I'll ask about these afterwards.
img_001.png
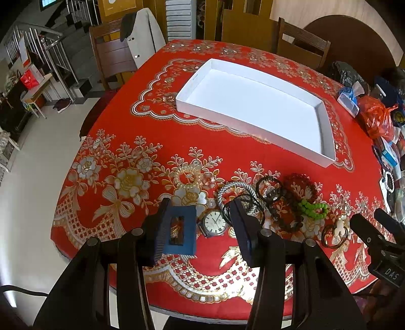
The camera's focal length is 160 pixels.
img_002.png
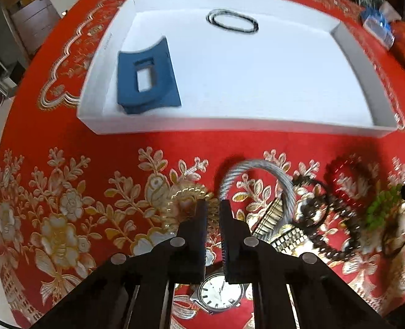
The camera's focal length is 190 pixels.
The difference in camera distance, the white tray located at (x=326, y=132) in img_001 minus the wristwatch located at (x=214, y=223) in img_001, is seven centimetres.
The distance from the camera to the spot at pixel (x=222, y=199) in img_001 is twenty-two centimetres.
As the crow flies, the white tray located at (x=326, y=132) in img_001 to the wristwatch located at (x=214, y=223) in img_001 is thirty-two centimetres.
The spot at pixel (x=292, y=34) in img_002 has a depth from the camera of twenty centimetres.
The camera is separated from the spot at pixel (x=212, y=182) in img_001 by twenty-three centimetres.
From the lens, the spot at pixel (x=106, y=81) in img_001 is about eighty-one centimetres away.
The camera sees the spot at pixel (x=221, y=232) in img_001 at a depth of nineteen centimetres.
